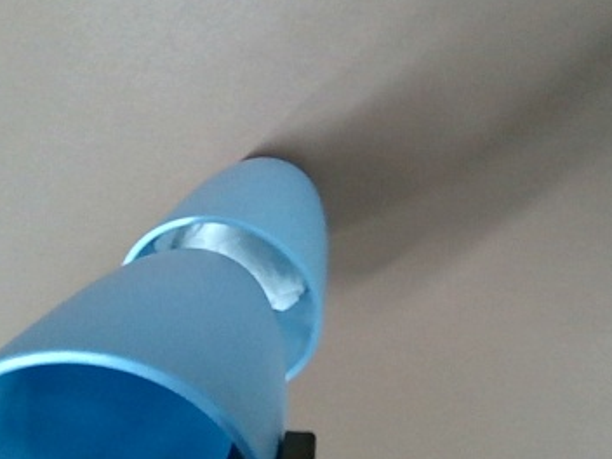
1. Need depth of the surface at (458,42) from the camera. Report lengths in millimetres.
I'd estimate 302 millimetres.
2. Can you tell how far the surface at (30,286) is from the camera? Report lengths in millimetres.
389 millimetres or so.
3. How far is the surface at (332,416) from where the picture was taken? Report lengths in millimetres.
398 millimetres or so.
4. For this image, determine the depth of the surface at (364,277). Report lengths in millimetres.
Around 357 millimetres.
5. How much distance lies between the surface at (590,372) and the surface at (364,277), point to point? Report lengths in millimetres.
Roughly 135 millimetres in a straight line.
